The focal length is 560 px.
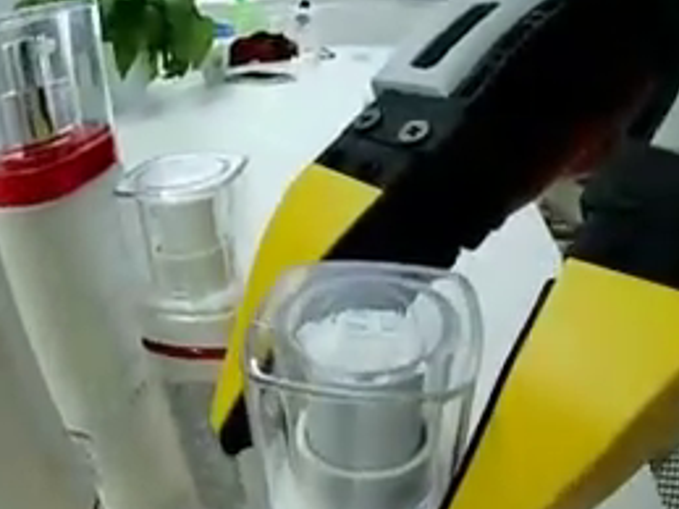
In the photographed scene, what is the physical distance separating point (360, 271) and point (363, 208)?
0.047 ft

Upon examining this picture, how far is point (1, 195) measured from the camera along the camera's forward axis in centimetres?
12.0

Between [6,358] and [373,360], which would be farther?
[6,358]

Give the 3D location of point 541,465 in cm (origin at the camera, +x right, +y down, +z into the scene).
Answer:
(2.5, 2.5, 6.0)

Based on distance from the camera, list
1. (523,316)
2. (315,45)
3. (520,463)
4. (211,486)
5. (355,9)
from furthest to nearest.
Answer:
(355,9) > (315,45) > (523,316) > (211,486) > (520,463)

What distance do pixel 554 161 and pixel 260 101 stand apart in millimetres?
810

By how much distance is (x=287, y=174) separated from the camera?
1.685 feet

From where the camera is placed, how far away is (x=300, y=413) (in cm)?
6.5

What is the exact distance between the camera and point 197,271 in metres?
0.122

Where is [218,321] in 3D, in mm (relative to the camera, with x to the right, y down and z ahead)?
(-28, 15, 125)

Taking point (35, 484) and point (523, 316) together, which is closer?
point (35, 484)

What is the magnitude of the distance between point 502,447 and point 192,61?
997 mm

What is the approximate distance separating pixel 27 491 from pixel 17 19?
11.6cm

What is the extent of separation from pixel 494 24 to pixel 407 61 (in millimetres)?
20

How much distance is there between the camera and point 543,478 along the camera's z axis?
59mm

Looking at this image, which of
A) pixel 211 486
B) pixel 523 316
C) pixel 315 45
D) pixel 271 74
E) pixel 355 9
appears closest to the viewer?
pixel 211 486

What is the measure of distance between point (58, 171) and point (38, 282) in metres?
0.029

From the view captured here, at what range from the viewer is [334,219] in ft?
0.300

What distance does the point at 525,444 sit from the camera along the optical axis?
0.062 m

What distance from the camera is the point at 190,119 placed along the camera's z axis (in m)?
0.767

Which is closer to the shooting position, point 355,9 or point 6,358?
point 6,358

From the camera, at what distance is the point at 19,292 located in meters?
0.127

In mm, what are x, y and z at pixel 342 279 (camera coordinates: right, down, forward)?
(0, 3, 78)
